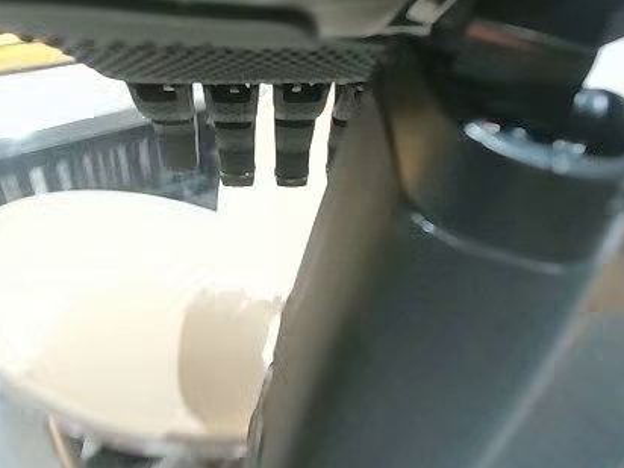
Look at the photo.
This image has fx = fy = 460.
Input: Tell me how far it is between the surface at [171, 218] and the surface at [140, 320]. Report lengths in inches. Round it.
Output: 4 inches
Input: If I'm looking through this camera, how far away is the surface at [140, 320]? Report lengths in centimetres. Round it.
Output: 28 centimetres
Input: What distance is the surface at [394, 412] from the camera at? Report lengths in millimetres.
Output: 67 millimetres
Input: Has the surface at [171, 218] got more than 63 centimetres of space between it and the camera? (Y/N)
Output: N
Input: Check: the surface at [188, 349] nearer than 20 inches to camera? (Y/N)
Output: Y
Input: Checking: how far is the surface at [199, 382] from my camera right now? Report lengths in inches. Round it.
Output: 10 inches
